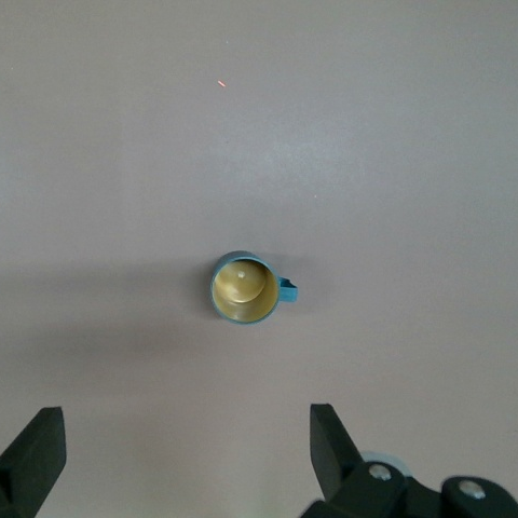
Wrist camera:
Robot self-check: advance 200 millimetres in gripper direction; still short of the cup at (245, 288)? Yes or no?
Yes
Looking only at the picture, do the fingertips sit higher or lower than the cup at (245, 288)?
The fingertips are lower in the picture.
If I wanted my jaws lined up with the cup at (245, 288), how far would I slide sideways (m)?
Looks like 0.057 metres to the right.
